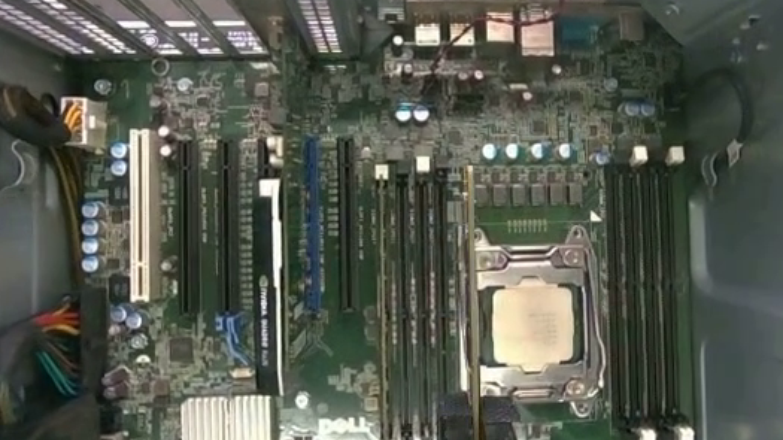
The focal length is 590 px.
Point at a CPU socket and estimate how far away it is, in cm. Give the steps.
Location: (543, 346)
Edge pixels: (538, 246), (543, 401)
Apparent span = √((543 - 538)² + (401 - 246)²) = 155 px
Actual span ≈ 8.2 cm
Distance from the camera = focal length · actual span / apparent span = 590 · 8.2 / 155 = 31.2 cm
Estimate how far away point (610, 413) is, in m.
0.317
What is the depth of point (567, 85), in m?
0.324
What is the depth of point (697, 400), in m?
0.318
